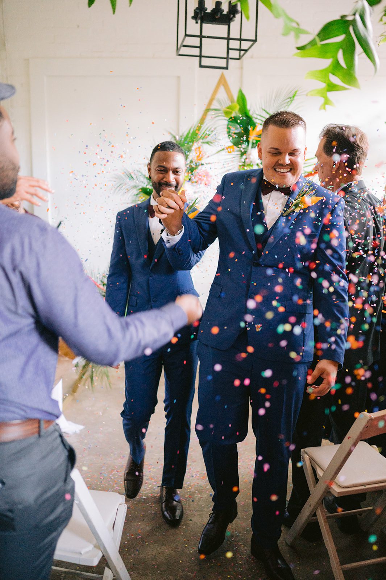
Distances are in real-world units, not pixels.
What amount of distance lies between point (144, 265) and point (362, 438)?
4.04ft

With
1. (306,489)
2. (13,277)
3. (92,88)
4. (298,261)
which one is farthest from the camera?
(92,88)

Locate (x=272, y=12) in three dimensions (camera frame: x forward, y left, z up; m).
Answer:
(0.63, -0.12, 0.40)

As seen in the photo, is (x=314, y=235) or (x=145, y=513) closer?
(x=314, y=235)

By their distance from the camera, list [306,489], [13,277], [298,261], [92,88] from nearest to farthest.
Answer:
[13,277]
[298,261]
[306,489]
[92,88]

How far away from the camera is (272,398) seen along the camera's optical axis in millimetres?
1726

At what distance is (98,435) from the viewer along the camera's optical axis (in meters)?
2.96

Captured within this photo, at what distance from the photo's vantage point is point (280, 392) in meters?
1.71

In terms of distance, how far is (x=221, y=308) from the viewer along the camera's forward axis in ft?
5.86

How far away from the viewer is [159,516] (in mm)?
2156

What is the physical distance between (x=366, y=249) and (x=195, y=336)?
0.94 meters

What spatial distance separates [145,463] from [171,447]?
0.60 metres

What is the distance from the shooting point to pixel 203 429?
1849 millimetres

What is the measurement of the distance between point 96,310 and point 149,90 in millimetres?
4073

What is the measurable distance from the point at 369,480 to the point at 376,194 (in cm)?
347

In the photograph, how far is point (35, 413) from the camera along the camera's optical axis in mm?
925

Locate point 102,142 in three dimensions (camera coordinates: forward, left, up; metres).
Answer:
(4.52, 0.94, 1.53)

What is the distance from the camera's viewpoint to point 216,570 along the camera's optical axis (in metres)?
1.83

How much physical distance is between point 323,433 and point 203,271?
7.71ft

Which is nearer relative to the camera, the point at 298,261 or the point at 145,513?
the point at 298,261

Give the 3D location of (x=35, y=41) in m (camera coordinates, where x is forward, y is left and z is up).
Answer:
(4.38, 1.58, 2.51)

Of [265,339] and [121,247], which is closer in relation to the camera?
[265,339]

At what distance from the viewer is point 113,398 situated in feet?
11.9
